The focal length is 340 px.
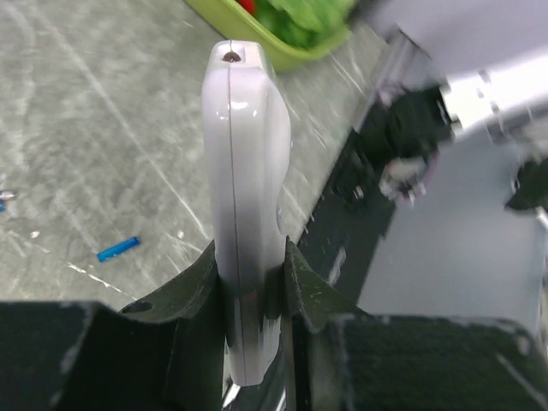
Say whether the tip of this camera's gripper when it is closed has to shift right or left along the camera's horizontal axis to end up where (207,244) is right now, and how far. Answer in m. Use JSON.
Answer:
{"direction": "left", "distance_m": 0.072}

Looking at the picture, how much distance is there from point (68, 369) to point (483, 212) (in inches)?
28.57

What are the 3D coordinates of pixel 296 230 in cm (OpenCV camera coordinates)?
(3.2, 3.1, 45.4)

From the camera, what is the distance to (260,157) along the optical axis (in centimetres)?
7.8

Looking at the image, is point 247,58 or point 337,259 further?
point 337,259

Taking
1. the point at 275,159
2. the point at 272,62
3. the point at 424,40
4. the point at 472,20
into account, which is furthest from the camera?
the point at 424,40

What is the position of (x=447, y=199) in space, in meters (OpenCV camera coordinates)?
(0.310, -0.014, 0.592)

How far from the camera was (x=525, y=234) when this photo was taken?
0.669m

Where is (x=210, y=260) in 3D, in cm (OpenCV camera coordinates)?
(-2.1, 1.8, 11.5)

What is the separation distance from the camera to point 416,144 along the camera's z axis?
0.414 m

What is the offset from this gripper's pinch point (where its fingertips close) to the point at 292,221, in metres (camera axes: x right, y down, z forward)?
(0.032, 0.001, 0.306)

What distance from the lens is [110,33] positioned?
0.409 m

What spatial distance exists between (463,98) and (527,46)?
325mm

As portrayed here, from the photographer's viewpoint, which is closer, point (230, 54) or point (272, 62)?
point (230, 54)

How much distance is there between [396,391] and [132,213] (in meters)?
0.382

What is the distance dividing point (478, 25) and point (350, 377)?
0.731m

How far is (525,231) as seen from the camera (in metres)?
0.671

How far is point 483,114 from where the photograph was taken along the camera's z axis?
382mm

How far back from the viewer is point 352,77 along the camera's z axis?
568 mm

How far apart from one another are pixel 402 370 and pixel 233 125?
5.7 cm

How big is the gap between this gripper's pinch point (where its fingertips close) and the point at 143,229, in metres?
0.264

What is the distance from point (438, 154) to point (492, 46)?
8.46 inches

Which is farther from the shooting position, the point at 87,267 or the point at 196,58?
the point at 196,58

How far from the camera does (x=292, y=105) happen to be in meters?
0.501

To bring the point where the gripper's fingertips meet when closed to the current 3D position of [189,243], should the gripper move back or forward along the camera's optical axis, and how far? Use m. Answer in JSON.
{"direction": "forward", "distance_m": 0.242}

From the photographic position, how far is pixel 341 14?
1.340 ft

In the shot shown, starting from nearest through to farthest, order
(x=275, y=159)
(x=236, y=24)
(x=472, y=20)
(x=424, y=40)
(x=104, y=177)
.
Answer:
(x=275, y=159) → (x=104, y=177) → (x=236, y=24) → (x=472, y=20) → (x=424, y=40)
